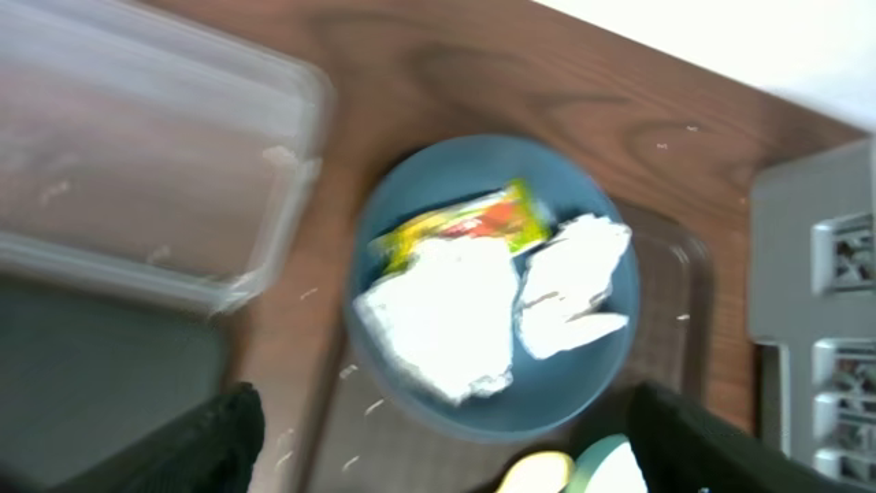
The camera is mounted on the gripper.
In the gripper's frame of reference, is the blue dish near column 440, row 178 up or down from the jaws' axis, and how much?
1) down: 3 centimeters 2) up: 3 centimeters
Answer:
1)
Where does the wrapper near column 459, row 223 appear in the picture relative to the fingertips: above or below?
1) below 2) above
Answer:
2)
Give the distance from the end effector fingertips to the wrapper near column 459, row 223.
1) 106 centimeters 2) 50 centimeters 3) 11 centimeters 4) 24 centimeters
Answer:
4)
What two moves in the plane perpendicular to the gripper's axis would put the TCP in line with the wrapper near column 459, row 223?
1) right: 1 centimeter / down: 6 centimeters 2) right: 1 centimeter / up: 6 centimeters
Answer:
1)
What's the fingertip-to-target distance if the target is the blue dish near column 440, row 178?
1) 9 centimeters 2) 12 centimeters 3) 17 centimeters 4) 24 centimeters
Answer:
4)
